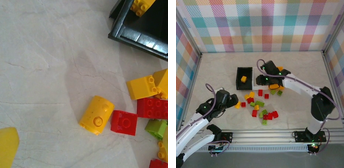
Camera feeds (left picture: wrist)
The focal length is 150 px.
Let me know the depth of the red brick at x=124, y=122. Estimated at 21 cm.
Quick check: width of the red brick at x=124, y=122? Approximately 4 cm.
